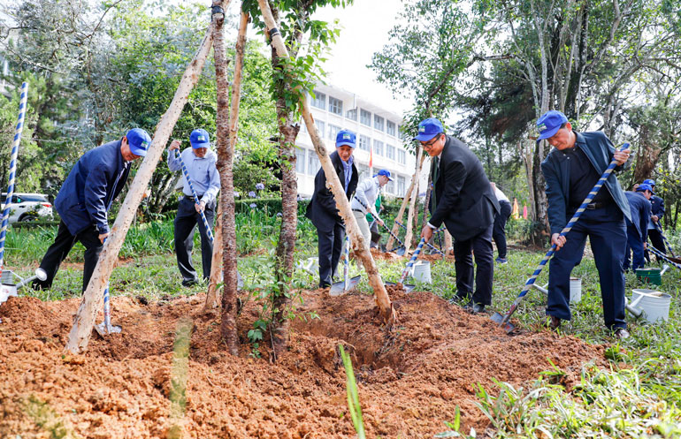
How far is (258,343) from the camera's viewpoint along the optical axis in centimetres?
274

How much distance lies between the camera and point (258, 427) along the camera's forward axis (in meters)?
1.83

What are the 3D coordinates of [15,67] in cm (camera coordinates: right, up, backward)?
(-1108, 518, -1401)

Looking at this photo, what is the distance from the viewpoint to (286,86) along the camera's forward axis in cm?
285

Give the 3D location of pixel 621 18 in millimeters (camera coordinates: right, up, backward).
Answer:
(6726, 4809, -9844)

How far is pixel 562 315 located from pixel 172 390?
115 inches

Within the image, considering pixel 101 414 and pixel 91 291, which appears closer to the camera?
pixel 101 414

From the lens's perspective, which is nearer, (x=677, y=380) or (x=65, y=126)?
(x=677, y=380)

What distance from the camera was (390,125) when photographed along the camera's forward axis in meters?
37.2

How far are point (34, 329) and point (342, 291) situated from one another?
8.68ft

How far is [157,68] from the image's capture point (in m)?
10.1

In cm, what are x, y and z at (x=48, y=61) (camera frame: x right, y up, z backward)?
(-818, 443, -1151)

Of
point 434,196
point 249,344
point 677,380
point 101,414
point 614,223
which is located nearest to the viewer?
point 101,414

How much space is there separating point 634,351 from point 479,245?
61.5 inches

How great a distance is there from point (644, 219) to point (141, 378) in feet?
24.5

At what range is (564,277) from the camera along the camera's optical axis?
3316mm

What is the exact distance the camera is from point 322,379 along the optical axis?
97.2 inches

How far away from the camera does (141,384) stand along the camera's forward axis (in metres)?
1.85

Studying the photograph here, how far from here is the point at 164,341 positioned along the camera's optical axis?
2947mm

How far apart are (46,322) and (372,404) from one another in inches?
101

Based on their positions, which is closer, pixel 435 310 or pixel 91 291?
pixel 91 291

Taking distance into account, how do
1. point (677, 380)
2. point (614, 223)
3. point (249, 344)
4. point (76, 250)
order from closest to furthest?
point (677, 380) < point (249, 344) < point (614, 223) < point (76, 250)

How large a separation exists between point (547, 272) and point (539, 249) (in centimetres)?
544
